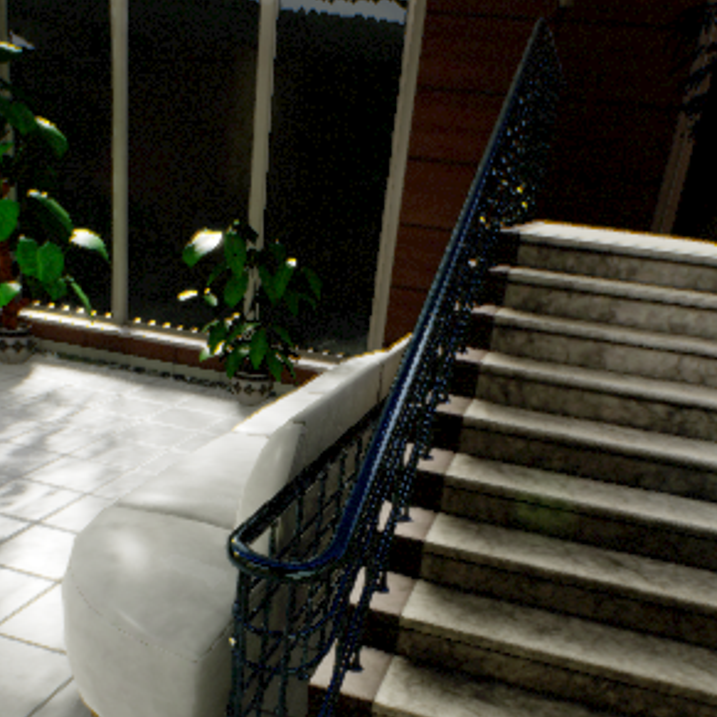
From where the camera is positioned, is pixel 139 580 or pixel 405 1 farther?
pixel 405 1

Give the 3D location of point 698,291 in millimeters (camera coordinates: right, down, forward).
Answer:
(1708, -283, 4193)

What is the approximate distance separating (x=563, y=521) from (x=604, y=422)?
2.14 feet

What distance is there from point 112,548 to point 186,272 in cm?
531

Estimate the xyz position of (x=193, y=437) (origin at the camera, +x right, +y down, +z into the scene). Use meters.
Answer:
(-1.26, 0.64, 5.96)

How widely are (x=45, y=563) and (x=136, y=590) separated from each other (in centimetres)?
160

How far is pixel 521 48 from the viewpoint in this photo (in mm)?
6537

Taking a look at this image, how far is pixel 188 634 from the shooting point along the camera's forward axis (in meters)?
2.26

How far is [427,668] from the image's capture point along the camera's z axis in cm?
266

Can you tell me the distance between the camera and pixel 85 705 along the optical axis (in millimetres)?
2739

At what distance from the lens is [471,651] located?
2647 millimetres

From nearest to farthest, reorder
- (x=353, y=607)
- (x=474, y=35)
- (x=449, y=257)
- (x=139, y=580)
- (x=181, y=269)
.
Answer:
1. (x=139, y=580)
2. (x=353, y=607)
3. (x=449, y=257)
4. (x=474, y=35)
5. (x=181, y=269)

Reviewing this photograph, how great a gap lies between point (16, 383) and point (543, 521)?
208 inches

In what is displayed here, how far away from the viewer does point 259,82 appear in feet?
23.8

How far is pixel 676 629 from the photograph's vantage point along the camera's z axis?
273cm

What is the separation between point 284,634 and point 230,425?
4.40 meters

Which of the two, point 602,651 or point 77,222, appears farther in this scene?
point 77,222

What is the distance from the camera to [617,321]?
13.2 ft

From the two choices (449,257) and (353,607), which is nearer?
(353,607)

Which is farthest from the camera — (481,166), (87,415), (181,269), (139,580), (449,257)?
(181,269)

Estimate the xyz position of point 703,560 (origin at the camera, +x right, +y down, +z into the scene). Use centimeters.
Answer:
(132, 79, 295)

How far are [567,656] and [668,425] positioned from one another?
1.33 m

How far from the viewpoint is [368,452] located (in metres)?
2.28
